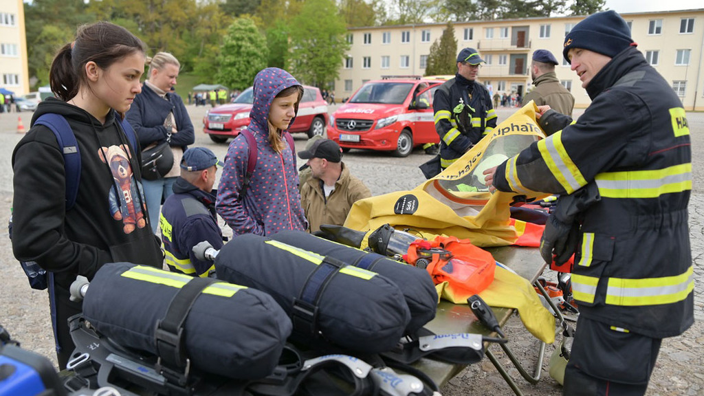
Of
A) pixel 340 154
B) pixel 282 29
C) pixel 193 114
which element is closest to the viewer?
pixel 340 154

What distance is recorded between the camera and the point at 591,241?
2.20 meters

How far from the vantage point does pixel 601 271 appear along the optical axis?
2176 millimetres

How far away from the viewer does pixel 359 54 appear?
6247 centimetres

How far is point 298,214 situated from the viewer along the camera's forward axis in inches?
126

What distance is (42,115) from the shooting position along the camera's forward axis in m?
1.90

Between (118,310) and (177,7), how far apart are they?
83.3m

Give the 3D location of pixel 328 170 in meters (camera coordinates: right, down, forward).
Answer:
(-0.19, -0.22, 4.13)

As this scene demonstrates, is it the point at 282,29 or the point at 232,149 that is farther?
the point at 282,29

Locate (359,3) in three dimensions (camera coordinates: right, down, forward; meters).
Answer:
(1.07, -28.89, 76.25)

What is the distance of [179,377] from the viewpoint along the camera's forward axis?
1.41 m

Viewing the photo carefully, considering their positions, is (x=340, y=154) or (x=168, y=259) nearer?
(x=168, y=259)

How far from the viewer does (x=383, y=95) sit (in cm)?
1348

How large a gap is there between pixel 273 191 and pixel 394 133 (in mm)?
9910

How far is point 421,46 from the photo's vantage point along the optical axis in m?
58.9

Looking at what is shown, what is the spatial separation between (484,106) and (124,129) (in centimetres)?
418

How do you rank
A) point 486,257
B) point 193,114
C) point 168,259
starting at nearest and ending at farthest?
point 486,257, point 168,259, point 193,114

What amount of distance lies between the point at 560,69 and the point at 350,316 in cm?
5650

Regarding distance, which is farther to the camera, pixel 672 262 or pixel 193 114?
pixel 193 114

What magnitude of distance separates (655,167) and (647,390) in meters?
1.88

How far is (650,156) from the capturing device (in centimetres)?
208

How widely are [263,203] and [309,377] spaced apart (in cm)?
159

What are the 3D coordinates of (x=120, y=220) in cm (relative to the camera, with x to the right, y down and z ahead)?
(-93, 9, 207)
